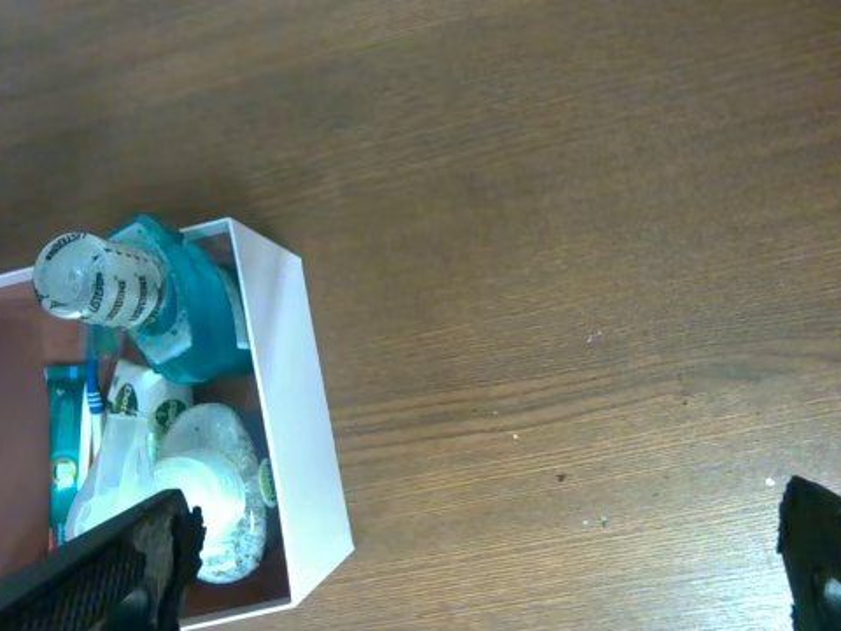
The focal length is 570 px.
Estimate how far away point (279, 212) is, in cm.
38.1
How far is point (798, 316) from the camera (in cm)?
33.9
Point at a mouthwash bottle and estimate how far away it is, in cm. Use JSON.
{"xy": [137, 283], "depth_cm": 21.4}
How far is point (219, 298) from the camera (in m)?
0.260
